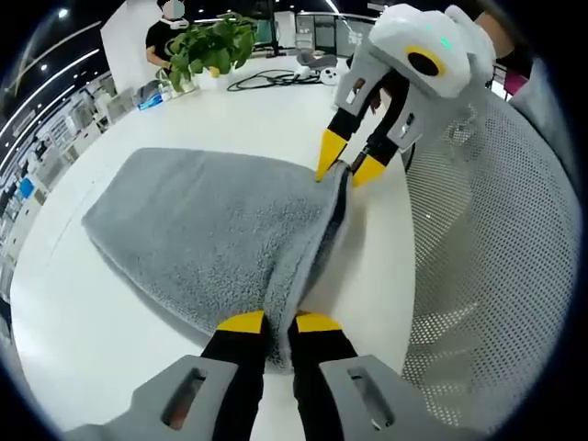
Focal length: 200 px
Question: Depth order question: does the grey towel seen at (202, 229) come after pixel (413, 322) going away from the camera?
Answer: yes

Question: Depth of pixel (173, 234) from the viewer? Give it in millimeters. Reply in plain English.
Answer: Depth: 156 mm.

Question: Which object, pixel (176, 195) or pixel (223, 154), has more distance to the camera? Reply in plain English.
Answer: Farther: pixel (223, 154)

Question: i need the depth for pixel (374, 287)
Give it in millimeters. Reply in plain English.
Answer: Looks like 136 mm.

